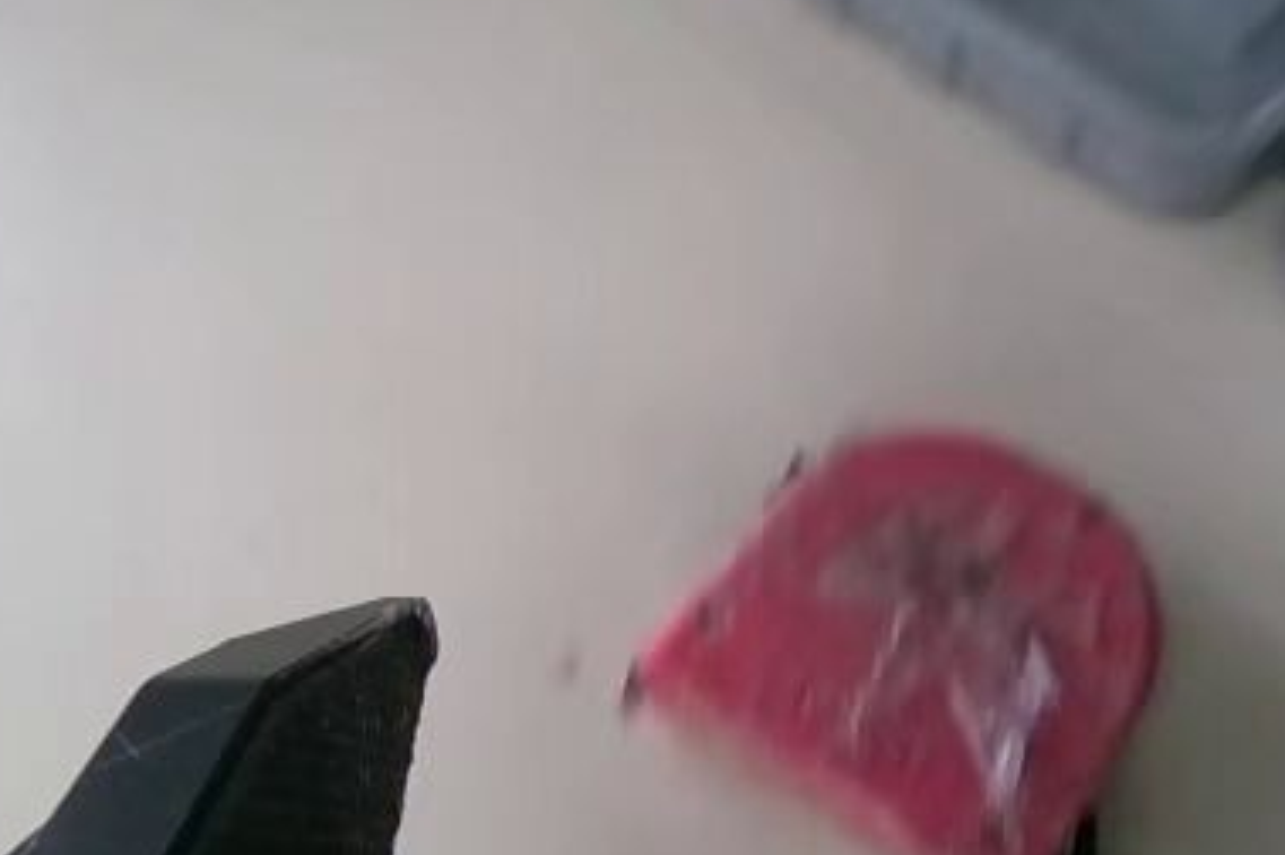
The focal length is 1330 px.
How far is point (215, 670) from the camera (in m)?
0.078
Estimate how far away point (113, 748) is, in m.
0.071
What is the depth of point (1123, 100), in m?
0.208
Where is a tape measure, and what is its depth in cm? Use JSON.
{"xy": [917, 639], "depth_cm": 17.1}
